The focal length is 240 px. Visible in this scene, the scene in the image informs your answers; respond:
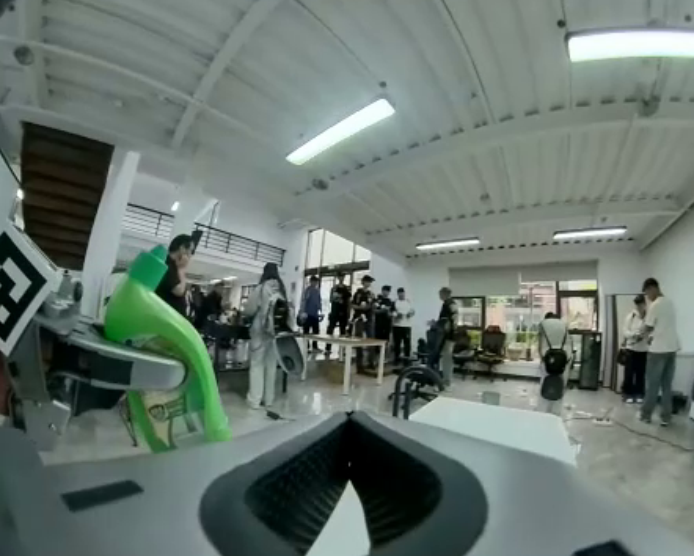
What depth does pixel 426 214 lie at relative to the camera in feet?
12.736

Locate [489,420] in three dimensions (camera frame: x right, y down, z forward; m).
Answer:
(0.724, 0.713, 0.977)

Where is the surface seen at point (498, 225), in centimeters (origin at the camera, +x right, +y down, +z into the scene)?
(240.3, -86.5, 338.8)

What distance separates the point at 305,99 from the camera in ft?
6.166

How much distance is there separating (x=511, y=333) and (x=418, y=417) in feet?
14.399

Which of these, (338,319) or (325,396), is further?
(338,319)

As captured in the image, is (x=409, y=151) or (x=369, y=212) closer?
(x=409, y=151)

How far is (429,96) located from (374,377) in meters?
4.194

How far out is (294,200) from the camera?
361.8 centimetres

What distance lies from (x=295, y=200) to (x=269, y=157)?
959mm

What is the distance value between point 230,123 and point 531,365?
621.9cm

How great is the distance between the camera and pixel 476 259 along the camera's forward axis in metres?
4.635

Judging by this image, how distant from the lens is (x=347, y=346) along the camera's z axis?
310.5 cm

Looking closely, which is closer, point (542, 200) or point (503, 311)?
point (542, 200)

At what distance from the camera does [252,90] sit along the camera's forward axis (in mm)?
1750

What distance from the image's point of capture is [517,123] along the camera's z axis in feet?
5.472

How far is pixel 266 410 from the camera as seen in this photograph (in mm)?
2193
